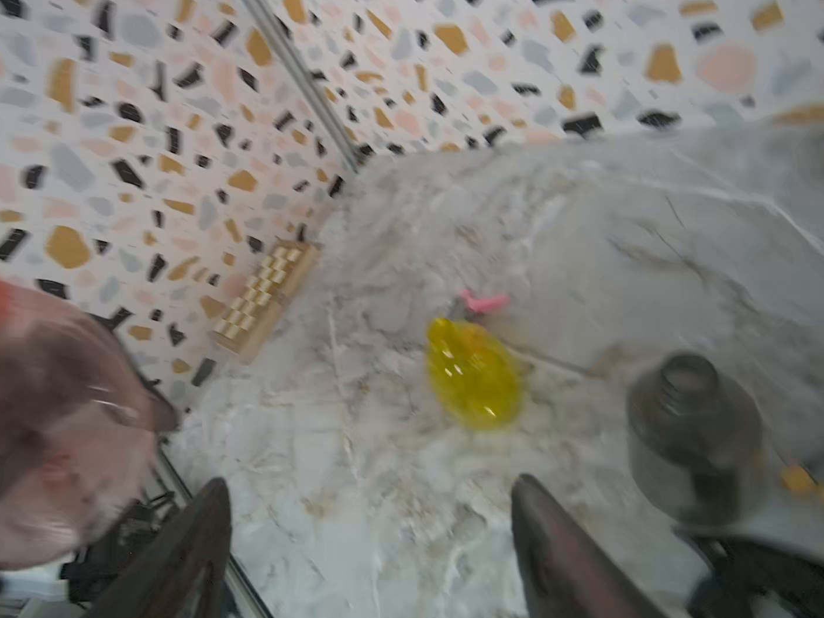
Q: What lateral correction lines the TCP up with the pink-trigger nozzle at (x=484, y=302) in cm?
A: Right: 14.0 centimetres
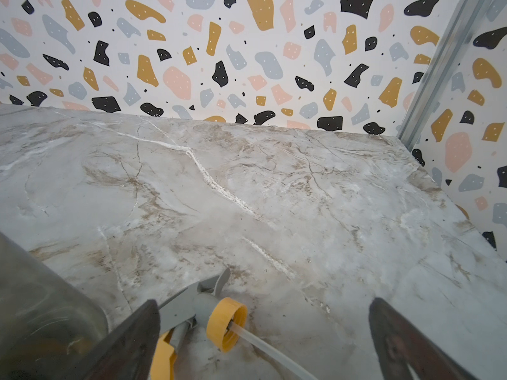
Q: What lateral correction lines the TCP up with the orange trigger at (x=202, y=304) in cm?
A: Left: 4.9 centimetres
